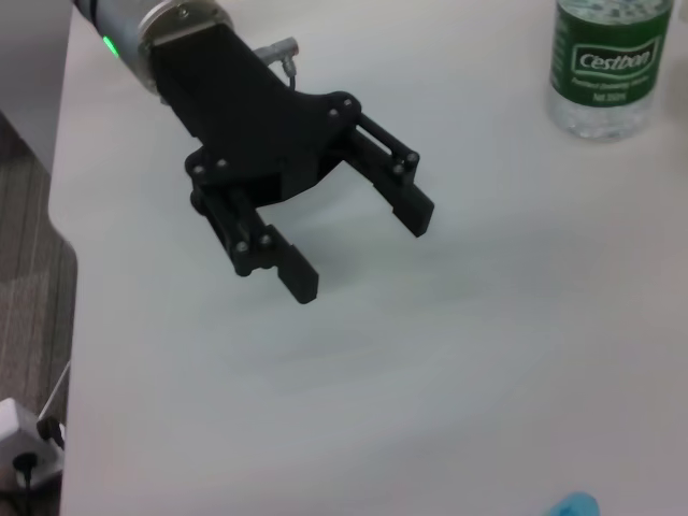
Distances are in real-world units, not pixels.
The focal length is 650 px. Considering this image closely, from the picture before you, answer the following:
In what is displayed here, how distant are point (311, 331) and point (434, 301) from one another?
68 millimetres

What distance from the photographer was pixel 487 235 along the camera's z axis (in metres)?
0.366

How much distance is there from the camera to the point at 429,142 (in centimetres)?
41.8

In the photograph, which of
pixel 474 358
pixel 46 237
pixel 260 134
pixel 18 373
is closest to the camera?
pixel 260 134

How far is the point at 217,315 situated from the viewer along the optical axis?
0.363 m

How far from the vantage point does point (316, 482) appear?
0.298 meters

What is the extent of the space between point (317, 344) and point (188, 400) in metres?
0.071

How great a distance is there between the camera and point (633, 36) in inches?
13.06

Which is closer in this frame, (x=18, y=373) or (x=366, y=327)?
(x=366, y=327)

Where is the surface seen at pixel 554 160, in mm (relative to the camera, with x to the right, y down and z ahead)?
(121, -59, 391)

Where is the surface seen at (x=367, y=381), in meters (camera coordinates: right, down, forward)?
(0.008, 0.060, 0.324)

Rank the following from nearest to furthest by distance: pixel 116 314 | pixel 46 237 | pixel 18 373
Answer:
pixel 116 314 < pixel 18 373 < pixel 46 237

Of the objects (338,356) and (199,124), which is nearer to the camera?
(199,124)

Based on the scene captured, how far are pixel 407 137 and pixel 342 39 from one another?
126 mm

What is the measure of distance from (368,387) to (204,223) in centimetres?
15.8

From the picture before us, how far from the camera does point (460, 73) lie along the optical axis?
454mm

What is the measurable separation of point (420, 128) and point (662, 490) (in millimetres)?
253

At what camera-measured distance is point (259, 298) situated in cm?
36.6

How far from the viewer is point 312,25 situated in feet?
1.708

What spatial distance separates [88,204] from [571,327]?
312 millimetres

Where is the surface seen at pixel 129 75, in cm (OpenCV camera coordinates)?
(-17.5, -14.6, 51.9)

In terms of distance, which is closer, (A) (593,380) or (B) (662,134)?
(A) (593,380)

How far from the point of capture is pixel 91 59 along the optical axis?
1.776ft
